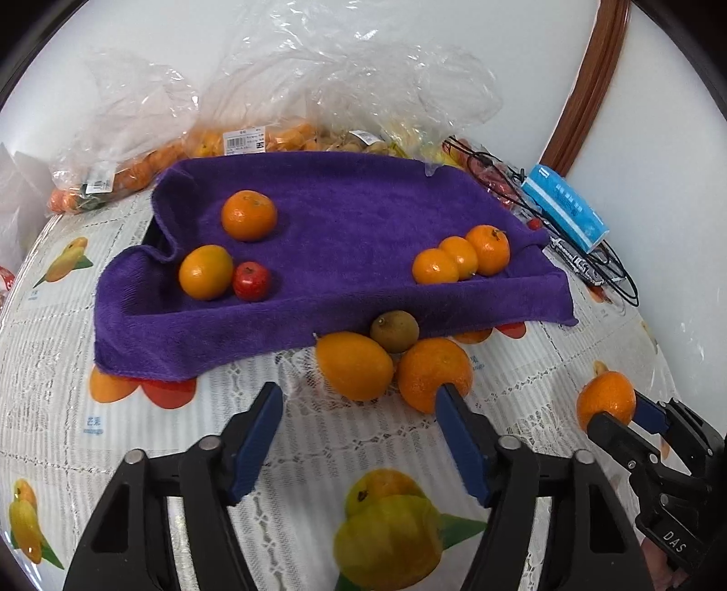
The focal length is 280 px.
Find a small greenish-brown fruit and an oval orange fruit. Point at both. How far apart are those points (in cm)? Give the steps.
Small greenish-brown fruit: pixel (395, 331), depth ≈ 14.3 cm
Oval orange fruit: pixel (354, 370), depth ≈ 13.0 cm
Offset across the image ≈ 2.8 cm
Depth offset = 14.3 - 13.0 = 1.3 cm
Distance = √(offset across the image² + depth offset²) = √(2.8² + 1.3²) = 3.1 cm
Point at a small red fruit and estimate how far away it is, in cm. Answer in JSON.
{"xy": [251, 282], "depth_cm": 15.4}
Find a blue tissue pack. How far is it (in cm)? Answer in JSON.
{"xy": [566, 211], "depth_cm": 32.1}
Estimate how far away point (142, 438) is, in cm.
10.4
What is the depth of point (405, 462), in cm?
12.9
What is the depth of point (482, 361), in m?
0.179
